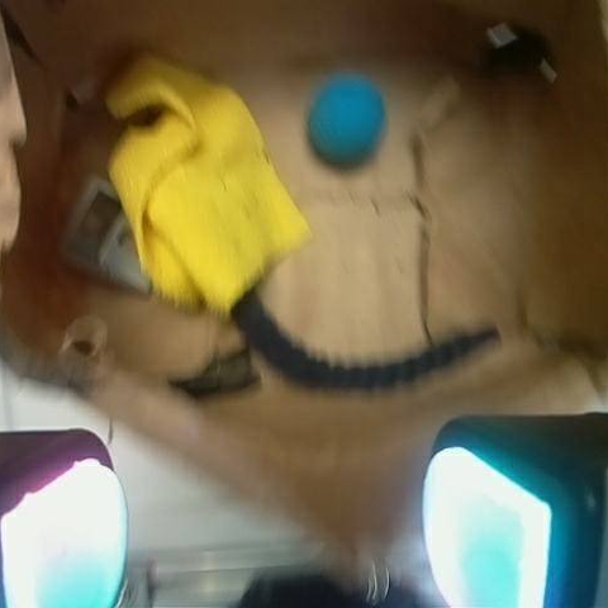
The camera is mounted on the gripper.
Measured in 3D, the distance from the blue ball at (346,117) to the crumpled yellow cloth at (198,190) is 3.5 inches.
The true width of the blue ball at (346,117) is 1.7 inches.
